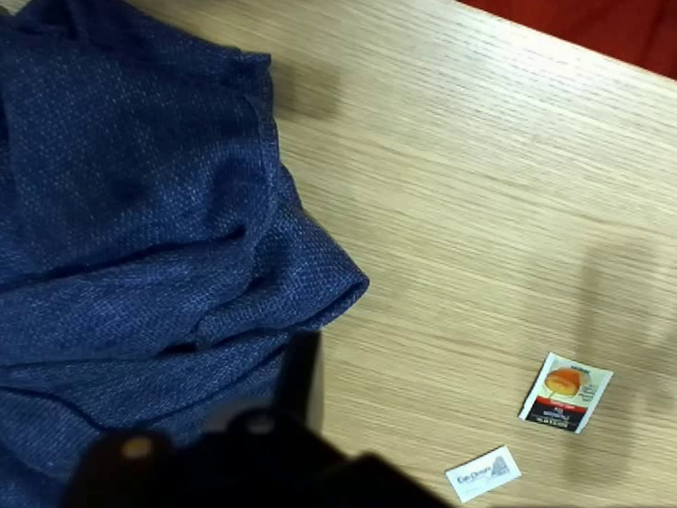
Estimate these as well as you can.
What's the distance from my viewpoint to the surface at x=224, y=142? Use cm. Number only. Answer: 41
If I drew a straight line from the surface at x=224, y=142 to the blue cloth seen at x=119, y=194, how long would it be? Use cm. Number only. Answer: 7
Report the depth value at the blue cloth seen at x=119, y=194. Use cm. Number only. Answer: 41
